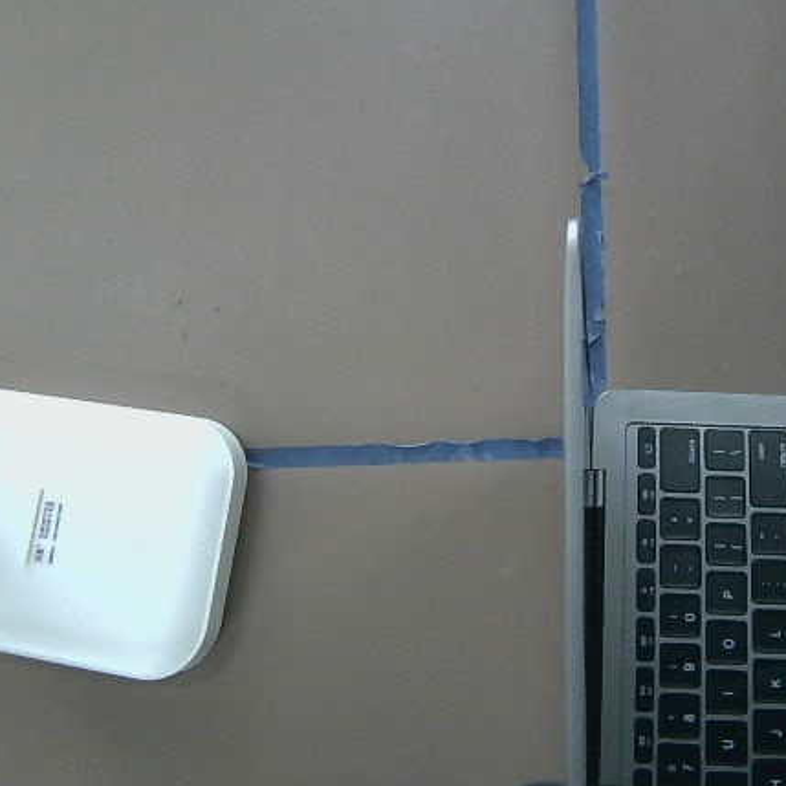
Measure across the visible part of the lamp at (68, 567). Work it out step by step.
Actual size ≈ 12.0 cm
Edges: (55, 661), (93, 404)
Size in the image = √((93 − 55)² + (661 − 404)²) = 260 px
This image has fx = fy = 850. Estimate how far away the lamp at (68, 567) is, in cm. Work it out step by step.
Depth = focal length × actual size ÷ size in the image = 850 × 12.0 ÷ 260 = 39.2 cm
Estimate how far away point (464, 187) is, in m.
0.416
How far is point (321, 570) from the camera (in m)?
0.400
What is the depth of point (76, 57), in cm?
45.8
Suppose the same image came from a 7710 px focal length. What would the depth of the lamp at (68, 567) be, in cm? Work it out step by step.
Depth = focal length × actual size ÷ size in the image = 7710 × 12.0 ÷ 260 = 355.8 cm
